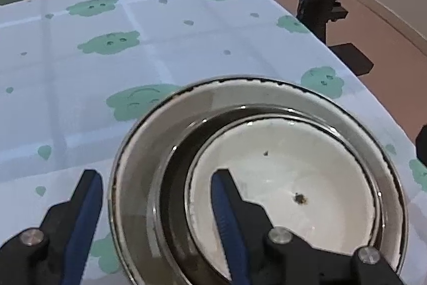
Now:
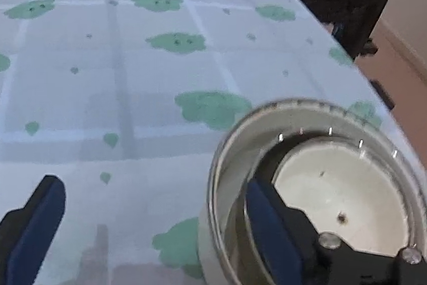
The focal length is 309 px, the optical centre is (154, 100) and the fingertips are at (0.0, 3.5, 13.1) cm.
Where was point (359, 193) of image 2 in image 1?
[313, 169]
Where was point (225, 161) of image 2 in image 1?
[133, 158]
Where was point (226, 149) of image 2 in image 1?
[132, 143]
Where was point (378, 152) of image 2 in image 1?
[326, 120]
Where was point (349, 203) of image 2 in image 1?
[304, 181]
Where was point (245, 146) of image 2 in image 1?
[158, 138]
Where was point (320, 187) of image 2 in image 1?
[267, 169]
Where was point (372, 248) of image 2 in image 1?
[335, 231]
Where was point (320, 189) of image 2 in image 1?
[267, 171]
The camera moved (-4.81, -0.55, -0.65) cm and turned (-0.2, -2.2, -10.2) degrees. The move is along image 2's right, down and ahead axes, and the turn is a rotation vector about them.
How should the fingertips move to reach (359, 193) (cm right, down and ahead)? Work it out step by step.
In image 1: (313, 169)
Lens distortion: too large to triangulate
Depth by eye: about 17.7 cm
Right of the camera: about 14.5 cm
Down from the camera: about 6.6 cm
Offset = (right, down, depth) - fingertips = (14.5, 6.6, 17.7) - (0.0, 3.5, 13.1) = (14.5, 3.1, 4.6) cm
Between the fingers? no
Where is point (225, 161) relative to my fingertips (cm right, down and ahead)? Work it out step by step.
In image 1: (133, 158)
Lens distortion: small
Without the rotation = (133, 158) rotated by (0.2, 2.2, 10.2) degrees = (135, 153)
Shift in x = 135 - 225 = -90 px
Pixels from centre = 135 - 154 = -19 px
Depth = (focal length * move right - pixels from centre * move ahead) / shift = (309 * (-4.81) - (-19) * (-0.65)) / (-90) = (-1486.29 - 12.35) / (-90) = -1498.64 / (-90) = 16.7 cm
Right of the camera: about 4.0 cm
Down from the camera: about 3.4 cm
Offset = (right, down, depth) - fingertips = (4.0, 3.4, 16.7) - (0.0, 3.5, 13.1) = (4.0, -0.1, 3.6) cm
Between the fingers? no
